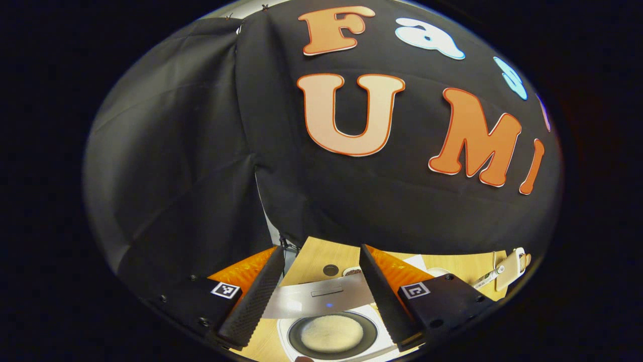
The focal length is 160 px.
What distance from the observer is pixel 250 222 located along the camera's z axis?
27.42 inches

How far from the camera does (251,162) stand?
0.64 metres

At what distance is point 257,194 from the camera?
727mm

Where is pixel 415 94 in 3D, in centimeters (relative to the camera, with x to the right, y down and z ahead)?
(26.2, -27.5, 32.9)

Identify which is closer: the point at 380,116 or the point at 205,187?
the point at 380,116

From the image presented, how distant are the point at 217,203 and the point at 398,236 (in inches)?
28.89

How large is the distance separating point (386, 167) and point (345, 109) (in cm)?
23.9

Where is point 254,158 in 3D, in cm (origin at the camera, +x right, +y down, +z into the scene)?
(-28.5, -11.0, 63.2)

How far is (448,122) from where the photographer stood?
0.32 meters

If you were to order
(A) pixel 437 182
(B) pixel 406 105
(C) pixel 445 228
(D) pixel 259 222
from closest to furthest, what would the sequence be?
1. (B) pixel 406 105
2. (A) pixel 437 182
3. (C) pixel 445 228
4. (D) pixel 259 222

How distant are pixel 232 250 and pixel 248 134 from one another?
56.8 centimetres

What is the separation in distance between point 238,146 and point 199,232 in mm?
407

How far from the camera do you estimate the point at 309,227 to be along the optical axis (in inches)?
31.59

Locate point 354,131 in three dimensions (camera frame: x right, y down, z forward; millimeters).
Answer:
(100, -174, 463)

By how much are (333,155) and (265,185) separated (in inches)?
14.28

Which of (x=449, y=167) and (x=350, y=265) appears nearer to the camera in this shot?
(x=449, y=167)

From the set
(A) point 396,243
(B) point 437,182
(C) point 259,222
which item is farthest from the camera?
(C) point 259,222

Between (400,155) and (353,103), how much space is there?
0.733 feet

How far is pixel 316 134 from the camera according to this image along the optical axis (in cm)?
51.9

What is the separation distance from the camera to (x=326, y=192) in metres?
0.63

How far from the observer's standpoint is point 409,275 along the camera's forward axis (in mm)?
83

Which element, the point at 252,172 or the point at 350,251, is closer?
the point at 350,251

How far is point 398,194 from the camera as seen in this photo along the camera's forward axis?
49.9cm
